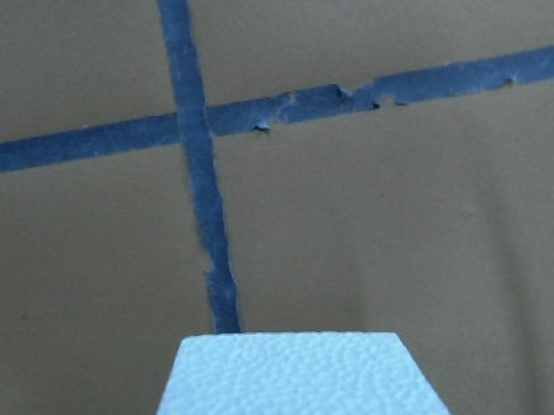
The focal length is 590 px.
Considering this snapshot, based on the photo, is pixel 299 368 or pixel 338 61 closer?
pixel 299 368

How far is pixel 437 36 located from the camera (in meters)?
0.183

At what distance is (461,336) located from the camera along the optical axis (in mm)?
188

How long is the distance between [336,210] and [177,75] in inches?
2.61

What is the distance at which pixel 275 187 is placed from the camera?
0.187 metres

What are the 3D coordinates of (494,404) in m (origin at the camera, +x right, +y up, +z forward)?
(0.068, -0.061, 0.189)

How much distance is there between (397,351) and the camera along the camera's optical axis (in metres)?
0.140

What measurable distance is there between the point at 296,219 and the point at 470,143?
0.192 ft

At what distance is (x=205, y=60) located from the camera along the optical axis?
185mm

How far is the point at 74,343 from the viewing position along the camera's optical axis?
0.626 feet

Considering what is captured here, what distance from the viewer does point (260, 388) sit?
113 millimetres

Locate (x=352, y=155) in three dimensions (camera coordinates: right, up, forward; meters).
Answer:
(0.023, 0.016, 0.186)

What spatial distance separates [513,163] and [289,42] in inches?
3.09

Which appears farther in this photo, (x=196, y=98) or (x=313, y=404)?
(x=196, y=98)

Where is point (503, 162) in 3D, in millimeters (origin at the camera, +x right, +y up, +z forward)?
(69, 14, 185)

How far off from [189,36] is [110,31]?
0.084ft

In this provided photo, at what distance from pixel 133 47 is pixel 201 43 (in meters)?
0.022

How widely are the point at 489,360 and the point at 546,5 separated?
110 millimetres

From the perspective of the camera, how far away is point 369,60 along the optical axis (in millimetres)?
184

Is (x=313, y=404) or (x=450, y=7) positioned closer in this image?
(x=313, y=404)

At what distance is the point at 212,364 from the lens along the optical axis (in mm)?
122
